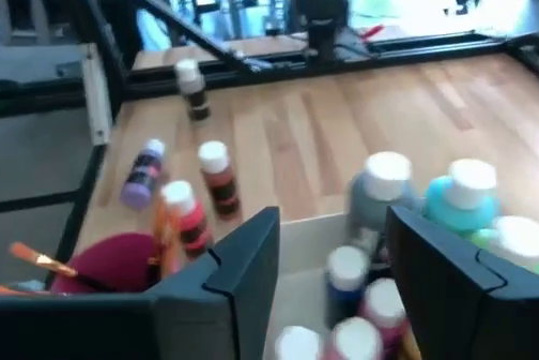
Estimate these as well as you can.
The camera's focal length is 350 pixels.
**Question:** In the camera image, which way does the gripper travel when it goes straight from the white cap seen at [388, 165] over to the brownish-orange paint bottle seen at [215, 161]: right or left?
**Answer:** Left

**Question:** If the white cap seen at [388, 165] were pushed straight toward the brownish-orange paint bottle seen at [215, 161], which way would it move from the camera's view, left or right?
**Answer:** Left

